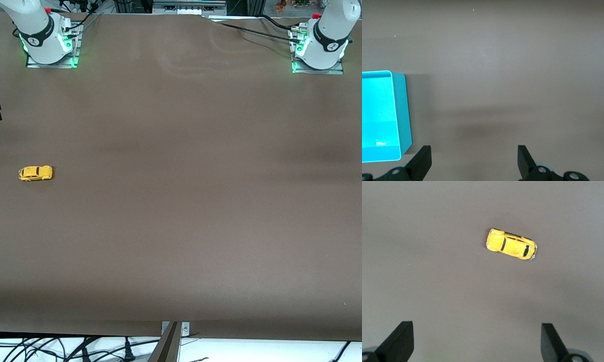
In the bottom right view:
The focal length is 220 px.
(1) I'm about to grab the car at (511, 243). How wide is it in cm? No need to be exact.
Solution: around 4cm
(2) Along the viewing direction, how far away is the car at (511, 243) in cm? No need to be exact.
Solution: around 46cm
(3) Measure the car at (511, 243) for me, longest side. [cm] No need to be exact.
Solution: around 11cm
